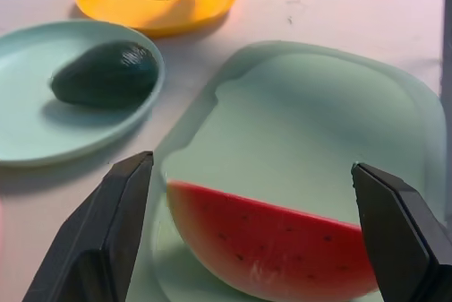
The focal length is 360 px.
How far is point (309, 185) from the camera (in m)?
0.257
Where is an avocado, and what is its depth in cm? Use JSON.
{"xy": [115, 75], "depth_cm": 29.6}
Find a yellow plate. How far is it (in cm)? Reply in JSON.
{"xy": [103, 2], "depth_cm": 43.8}
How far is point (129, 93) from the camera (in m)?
0.305
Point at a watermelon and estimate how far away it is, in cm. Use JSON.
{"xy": [280, 254], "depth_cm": 17.8}
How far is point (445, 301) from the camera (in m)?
0.079
